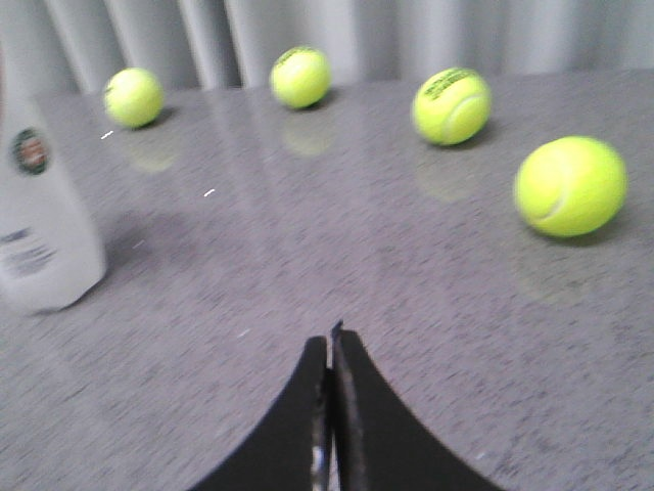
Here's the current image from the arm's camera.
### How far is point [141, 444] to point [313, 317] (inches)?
4.8 in

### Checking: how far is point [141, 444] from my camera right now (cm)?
27.5 cm

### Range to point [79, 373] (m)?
0.323 m

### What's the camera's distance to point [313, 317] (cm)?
33.0 cm

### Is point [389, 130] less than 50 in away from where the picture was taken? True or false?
true

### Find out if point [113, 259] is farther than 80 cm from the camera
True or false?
false

